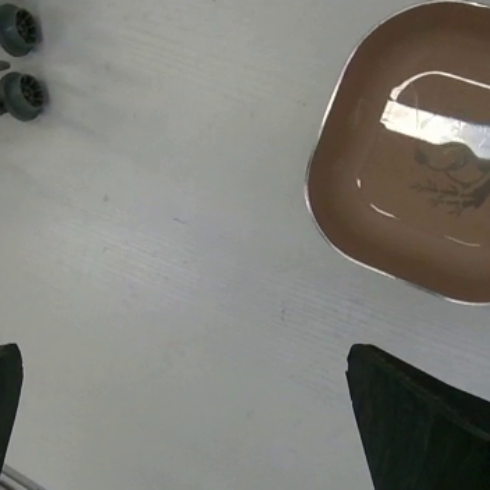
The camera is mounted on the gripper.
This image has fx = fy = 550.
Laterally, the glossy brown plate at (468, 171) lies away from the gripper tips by 163 mm to the right.
